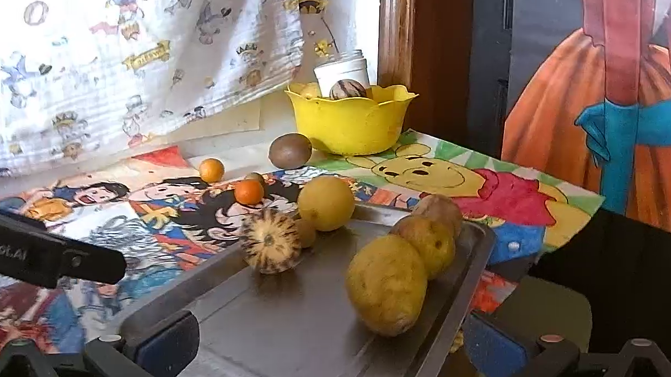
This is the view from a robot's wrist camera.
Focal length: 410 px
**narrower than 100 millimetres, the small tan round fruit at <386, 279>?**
Yes.

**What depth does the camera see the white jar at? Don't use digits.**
Five hundred eighty-seven millimetres.

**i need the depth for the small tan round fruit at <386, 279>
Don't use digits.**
Two hundred forty-five millimetres.

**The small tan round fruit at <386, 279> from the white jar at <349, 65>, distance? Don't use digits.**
Four hundred thirty millimetres.

